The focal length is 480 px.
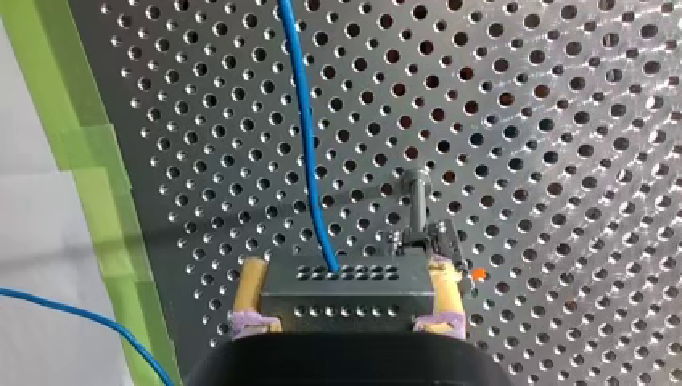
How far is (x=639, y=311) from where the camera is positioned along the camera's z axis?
12.25 inches

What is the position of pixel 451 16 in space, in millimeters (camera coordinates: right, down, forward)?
(63, -110, 282)

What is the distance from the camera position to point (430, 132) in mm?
301

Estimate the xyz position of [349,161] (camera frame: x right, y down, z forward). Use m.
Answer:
(0.004, -0.030, 0.318)

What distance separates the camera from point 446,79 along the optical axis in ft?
0.953

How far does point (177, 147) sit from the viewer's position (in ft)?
1.067

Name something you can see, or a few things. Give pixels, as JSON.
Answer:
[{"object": "small metal clip", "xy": [419, 217]}, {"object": "blue cable", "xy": [308, 121]}, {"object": "grey perforated connector", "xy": [346, 307]}]

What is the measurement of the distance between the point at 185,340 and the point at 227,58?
0.207 m

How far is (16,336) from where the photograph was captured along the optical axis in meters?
0.394

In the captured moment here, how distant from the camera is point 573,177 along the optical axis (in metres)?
0.296

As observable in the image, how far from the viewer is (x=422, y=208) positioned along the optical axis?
242mm

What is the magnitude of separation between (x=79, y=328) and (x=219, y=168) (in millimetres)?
181

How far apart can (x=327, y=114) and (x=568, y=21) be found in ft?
0.486

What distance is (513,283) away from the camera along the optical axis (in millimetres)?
318

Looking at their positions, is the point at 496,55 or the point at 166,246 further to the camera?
the point at 166,246

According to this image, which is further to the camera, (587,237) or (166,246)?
(166,246)

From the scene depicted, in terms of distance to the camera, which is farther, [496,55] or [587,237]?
[587,237]

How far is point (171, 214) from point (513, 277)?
0.776 feet
